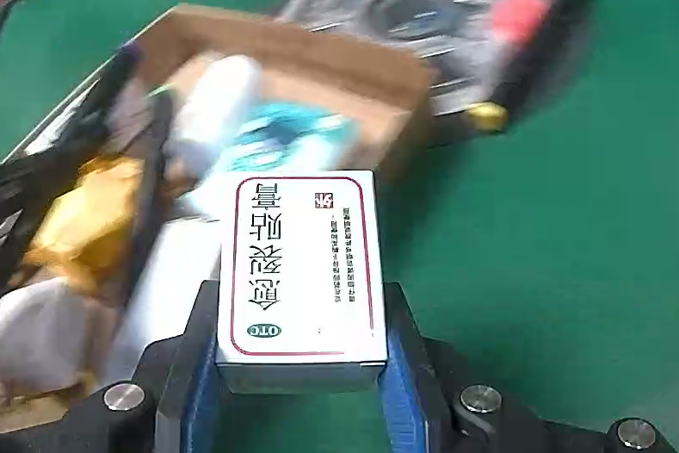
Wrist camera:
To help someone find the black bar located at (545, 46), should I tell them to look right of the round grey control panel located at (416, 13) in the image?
yes
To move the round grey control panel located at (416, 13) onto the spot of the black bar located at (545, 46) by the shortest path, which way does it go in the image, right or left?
right
